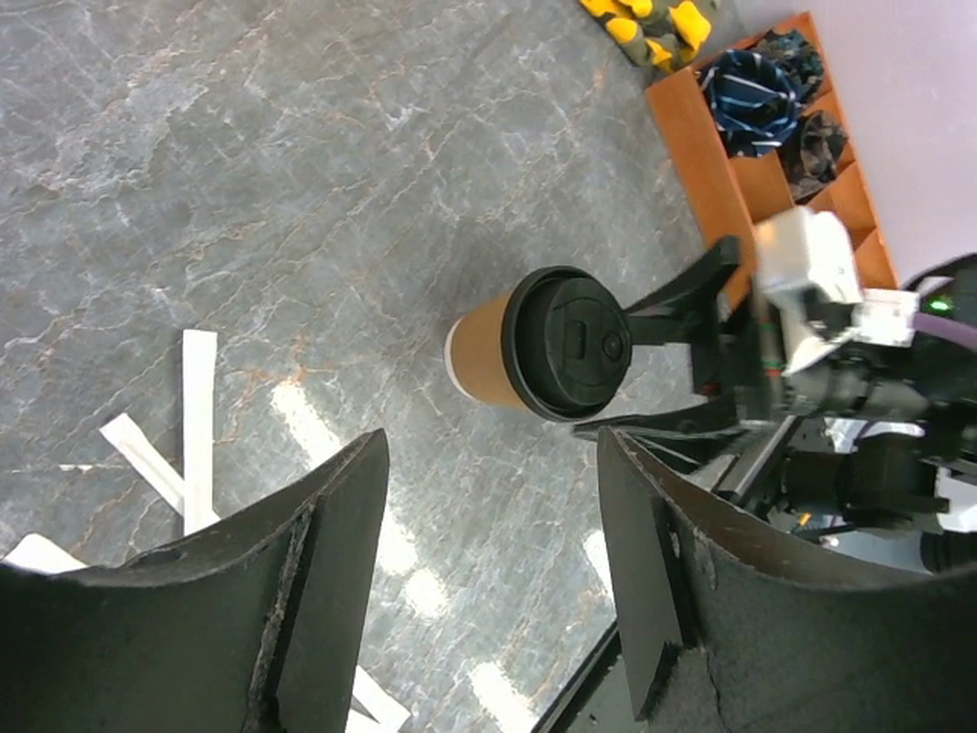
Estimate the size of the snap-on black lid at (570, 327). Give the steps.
True size ≈ 8.6 cm
Edge pixels: (570, 269), (570, 420)
Size in the image = 420 - 269 = 151 px
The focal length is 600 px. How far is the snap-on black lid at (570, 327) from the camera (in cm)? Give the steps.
Depth = focal length × true size / size in the image = 600 × 8.6 / 151 = 34.2 cm
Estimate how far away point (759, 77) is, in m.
0.519
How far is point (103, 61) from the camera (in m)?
0.296
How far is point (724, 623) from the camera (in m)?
0.067
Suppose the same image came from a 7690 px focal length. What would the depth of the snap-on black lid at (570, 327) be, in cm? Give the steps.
Depth = focal length × true size / size in the image = 7690 × 8.6 / 151 = 438.0 cm
